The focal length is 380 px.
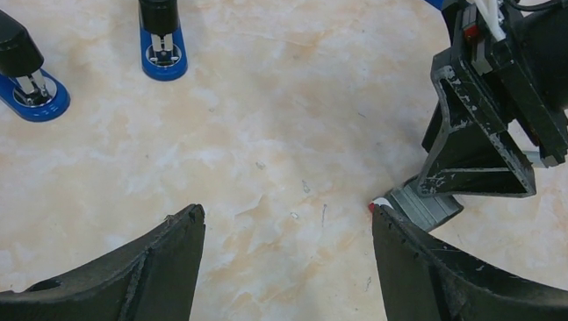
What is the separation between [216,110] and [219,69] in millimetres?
45

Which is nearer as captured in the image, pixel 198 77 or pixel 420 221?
pixel 420 221

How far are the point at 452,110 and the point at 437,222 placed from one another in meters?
0.107

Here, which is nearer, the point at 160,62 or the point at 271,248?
the point at 271,248

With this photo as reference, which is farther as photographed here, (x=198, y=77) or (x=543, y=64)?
(x=198, y=77)

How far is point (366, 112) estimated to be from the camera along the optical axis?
1.101ft

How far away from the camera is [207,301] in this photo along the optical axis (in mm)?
235

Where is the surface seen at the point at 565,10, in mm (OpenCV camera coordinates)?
(141, -75, 187)

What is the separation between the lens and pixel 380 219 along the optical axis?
0.448 ft

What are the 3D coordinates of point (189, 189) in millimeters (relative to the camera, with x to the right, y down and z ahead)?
(-68, 21, 270)

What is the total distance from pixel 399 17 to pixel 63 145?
1.147ft

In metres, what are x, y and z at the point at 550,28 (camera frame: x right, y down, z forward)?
(0.135, -0.067, 0.190)

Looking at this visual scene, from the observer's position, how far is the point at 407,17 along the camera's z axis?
41.7cm

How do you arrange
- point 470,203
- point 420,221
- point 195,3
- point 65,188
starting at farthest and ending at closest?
point 195,3, point 470,203, point 420,221, point 65,188

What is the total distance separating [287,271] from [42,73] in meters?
0.234

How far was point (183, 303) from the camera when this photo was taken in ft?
0.390

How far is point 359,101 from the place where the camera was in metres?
0.342

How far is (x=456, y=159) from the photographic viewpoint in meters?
0.239

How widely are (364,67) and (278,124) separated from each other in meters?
0.114

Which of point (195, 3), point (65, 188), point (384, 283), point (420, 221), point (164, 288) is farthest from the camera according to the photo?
point (195, 3)

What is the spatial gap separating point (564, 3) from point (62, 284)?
241 mm

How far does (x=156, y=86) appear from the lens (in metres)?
0.311

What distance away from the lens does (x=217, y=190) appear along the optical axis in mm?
273
